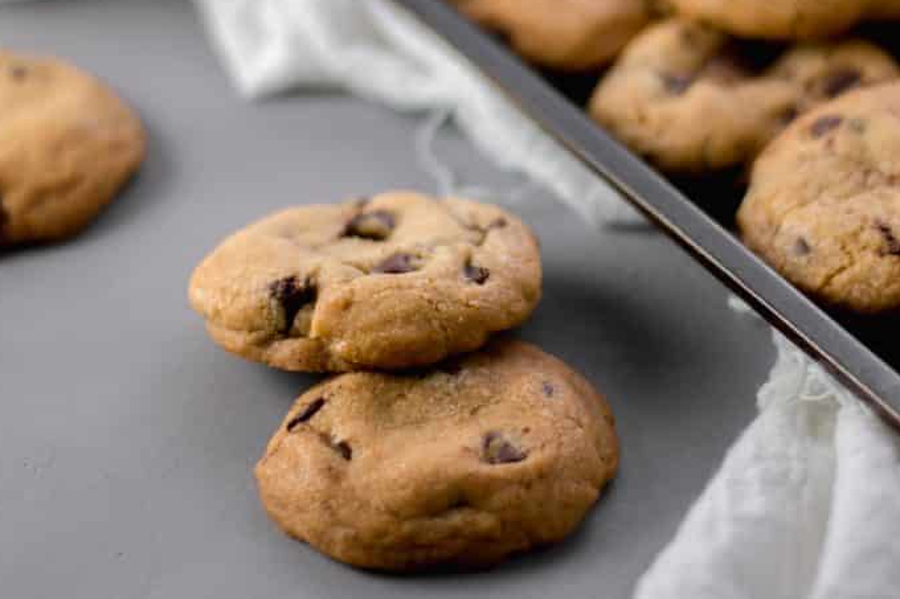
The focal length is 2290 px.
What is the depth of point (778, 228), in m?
0.475
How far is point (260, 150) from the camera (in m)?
0.555
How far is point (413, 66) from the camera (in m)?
0.579
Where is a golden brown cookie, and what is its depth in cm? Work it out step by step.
Pixel: (440, 460)
Opposite edges: (258, 489), (613, 435)
Apparent span = √((613 - 258)² + (489 - 435)²) = 359 px
True span ≈ 6.9 cm
Depth = focal length × true span / apparent span = 2290 × 6.9 / 359 = 44.0 cm
